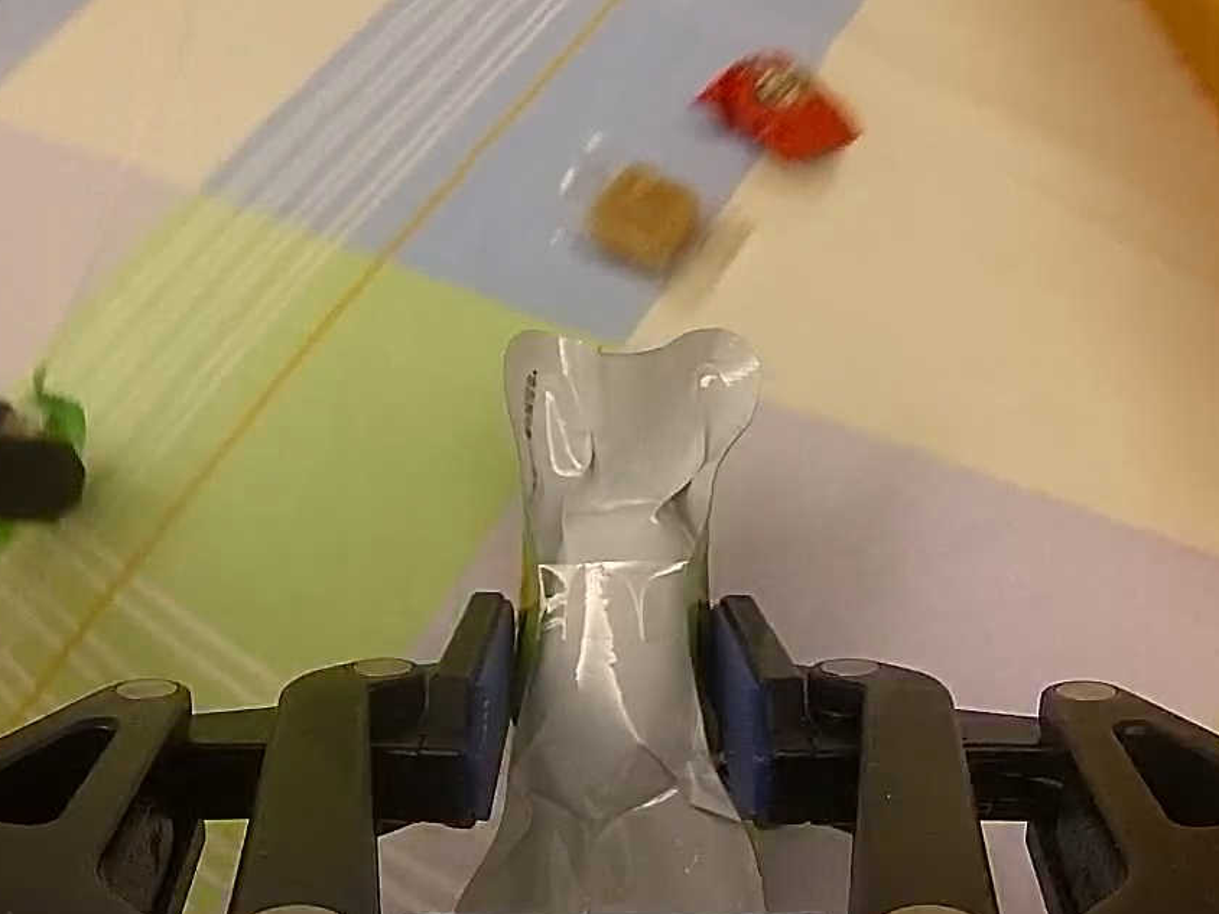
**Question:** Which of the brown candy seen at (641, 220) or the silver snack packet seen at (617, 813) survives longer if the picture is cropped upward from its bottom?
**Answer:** the brown candy

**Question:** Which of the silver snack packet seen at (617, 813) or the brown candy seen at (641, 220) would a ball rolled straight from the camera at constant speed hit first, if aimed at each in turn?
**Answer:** the silver snack packet

